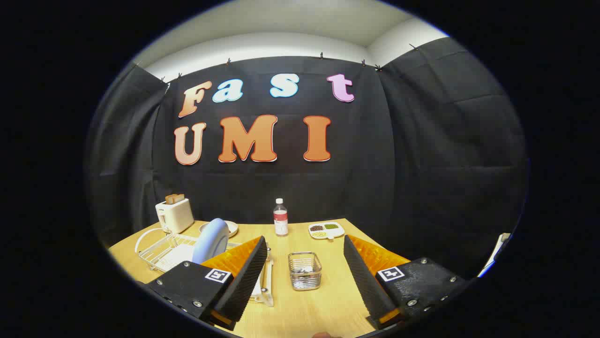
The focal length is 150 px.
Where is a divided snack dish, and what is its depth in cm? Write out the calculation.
Pixel: (326, 230)
Edges: (308, 232), (344, 229)
Size in pixels = sqrt((344 - 308)^2 + (232 - 229)^2) = 36 px
Actual size: about 15.5 cm
Distance from the camera = focal length * actual size / size in pixels = 150 * 15.5 / 36 = 64.6 cm
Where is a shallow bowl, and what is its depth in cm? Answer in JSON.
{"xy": [231, 227], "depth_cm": 64.9}
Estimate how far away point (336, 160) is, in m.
0.864
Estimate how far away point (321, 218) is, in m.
0.869
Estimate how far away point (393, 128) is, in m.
0.828
